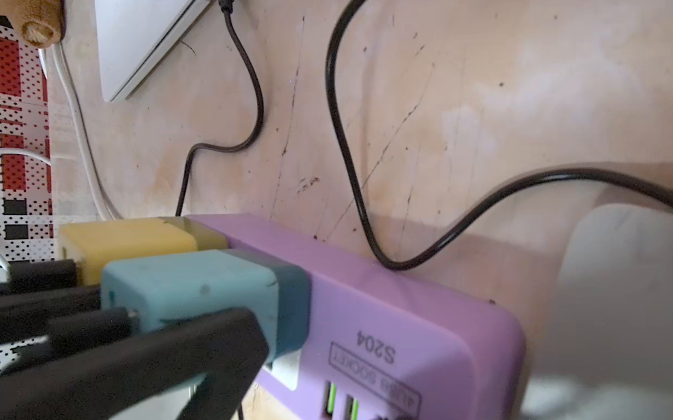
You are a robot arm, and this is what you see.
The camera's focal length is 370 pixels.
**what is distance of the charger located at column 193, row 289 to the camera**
9.7 cm

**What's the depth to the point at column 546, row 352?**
8.4 cm

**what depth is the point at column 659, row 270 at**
6.8 cm

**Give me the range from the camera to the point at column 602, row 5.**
8.8 cm

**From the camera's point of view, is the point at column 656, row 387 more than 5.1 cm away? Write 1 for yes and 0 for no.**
1

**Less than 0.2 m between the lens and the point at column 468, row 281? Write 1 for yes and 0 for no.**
1

